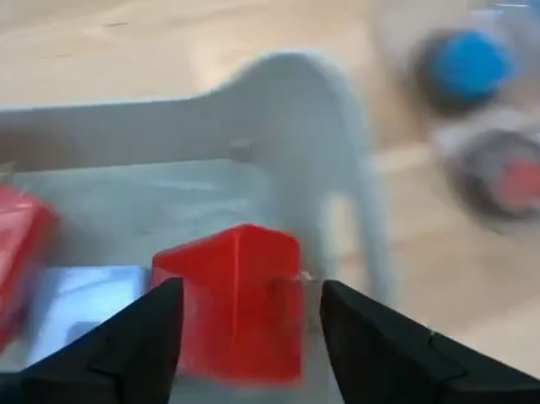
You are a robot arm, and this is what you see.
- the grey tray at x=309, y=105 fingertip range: 6.8 centimeters
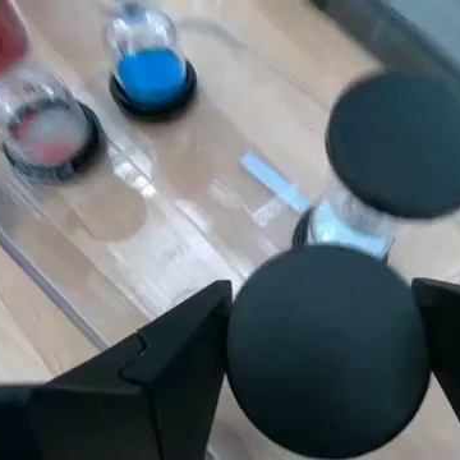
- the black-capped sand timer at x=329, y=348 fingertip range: 2.7 centimeters
